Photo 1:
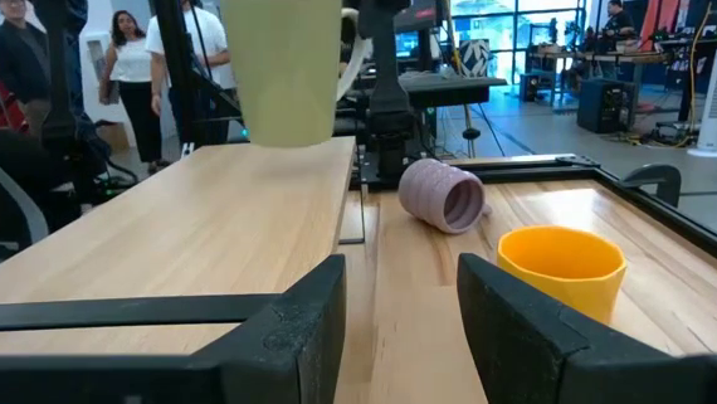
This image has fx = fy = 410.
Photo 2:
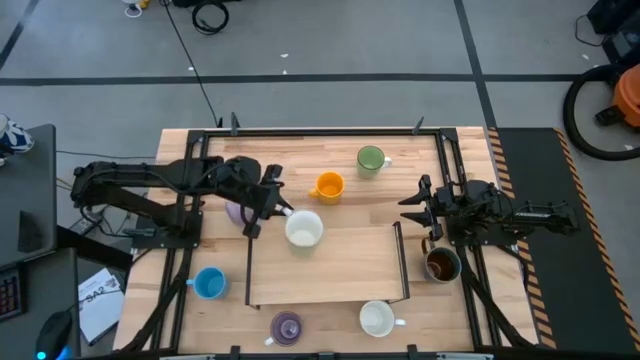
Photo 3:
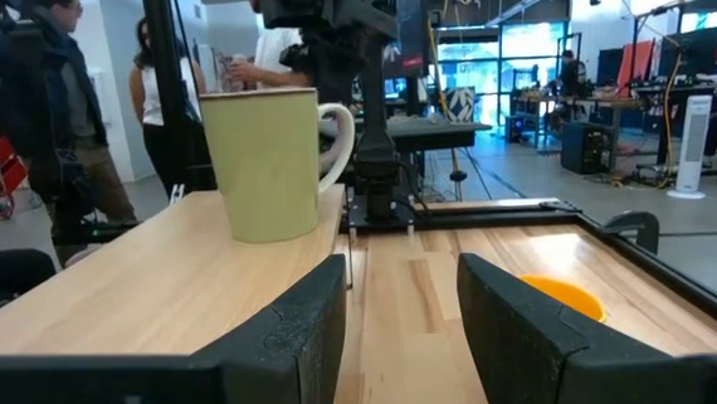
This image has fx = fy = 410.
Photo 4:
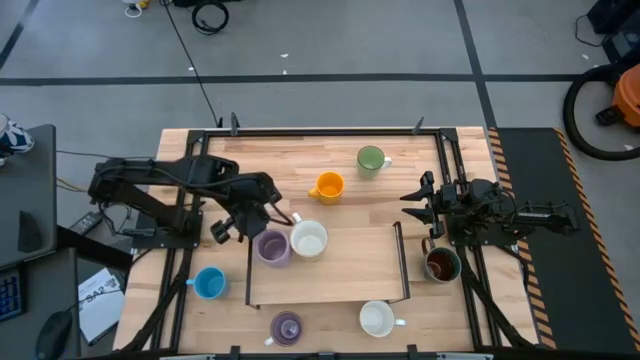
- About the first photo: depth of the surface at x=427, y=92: 1118 millimeters
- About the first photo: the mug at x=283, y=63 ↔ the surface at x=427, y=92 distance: 887 millimeters
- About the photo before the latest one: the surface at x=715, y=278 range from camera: 2322 millimeters
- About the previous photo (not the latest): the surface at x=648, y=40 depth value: 4633 millimeters
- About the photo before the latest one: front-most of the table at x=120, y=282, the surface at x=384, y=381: The table at x=120, y=282
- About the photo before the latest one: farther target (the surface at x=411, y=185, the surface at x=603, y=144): The surface at x=603, y=144
